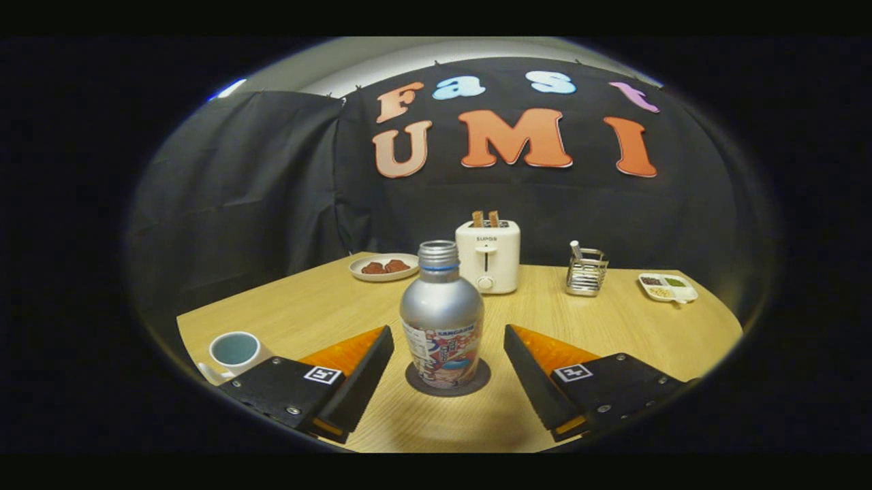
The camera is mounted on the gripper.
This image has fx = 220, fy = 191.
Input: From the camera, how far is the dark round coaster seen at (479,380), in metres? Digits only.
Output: 0.214
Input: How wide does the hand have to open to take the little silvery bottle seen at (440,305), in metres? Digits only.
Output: 0.066
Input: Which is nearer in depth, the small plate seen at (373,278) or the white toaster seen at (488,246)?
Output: white toaster
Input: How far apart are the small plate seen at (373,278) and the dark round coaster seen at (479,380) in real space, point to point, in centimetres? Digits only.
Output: 39.4
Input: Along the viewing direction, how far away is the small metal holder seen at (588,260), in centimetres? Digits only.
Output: 36.8
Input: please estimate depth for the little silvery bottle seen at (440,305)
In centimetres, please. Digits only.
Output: 15.9
